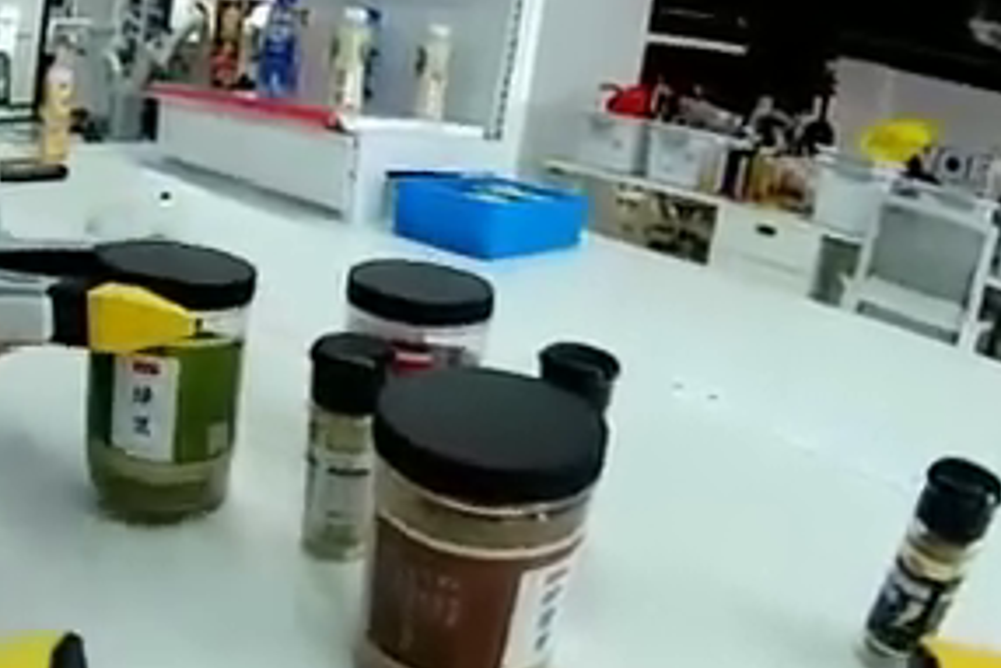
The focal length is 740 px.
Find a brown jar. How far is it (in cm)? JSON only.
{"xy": [477, 543], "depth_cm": 23.3}
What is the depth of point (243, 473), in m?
0.408
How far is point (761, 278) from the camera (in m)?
2.506
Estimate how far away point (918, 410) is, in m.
0.683
